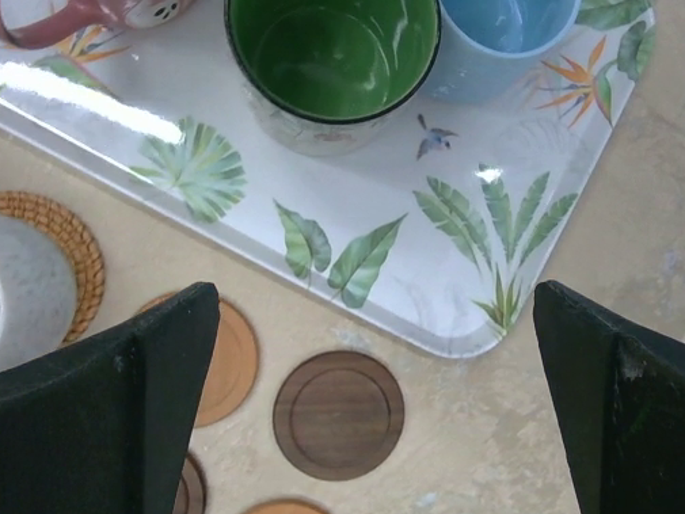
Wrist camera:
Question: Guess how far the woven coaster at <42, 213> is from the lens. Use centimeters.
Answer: 33.2 cm

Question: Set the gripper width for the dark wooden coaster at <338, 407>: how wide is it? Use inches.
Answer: 3.5 in

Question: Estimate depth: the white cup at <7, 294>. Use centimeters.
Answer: 25.0 cm

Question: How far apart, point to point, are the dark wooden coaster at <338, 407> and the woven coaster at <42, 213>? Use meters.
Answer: 0.228 m

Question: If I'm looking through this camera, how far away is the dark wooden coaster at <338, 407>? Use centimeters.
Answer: 36.4 cm

